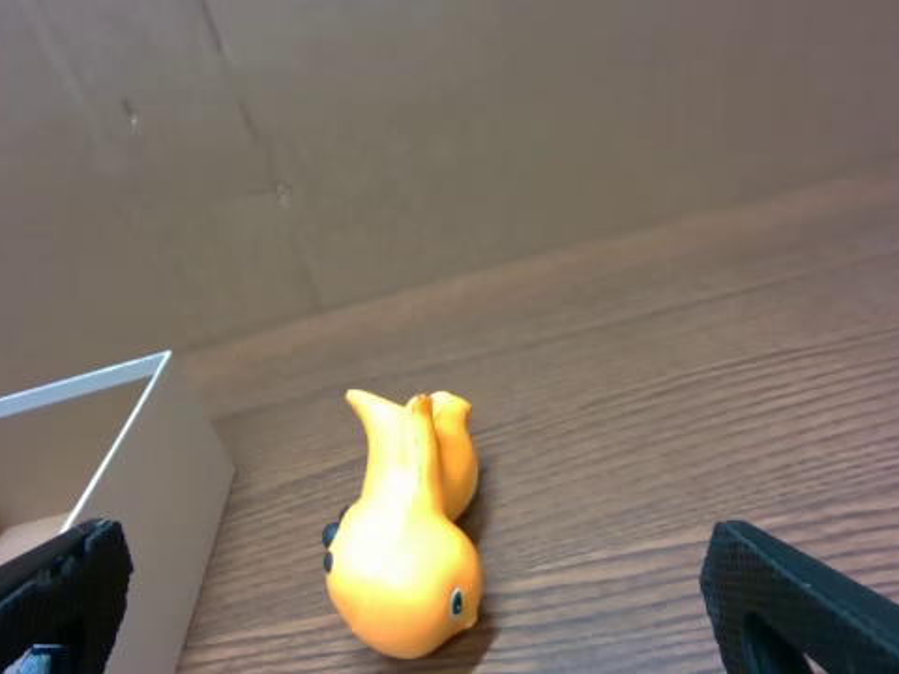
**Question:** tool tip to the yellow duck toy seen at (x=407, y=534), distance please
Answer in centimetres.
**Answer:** 17.0 centimetres from the fingertips.

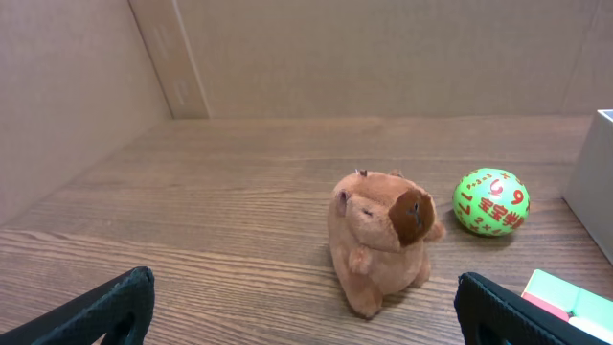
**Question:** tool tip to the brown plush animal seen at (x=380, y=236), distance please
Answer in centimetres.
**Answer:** 13.0 centimetres from the fingertips.

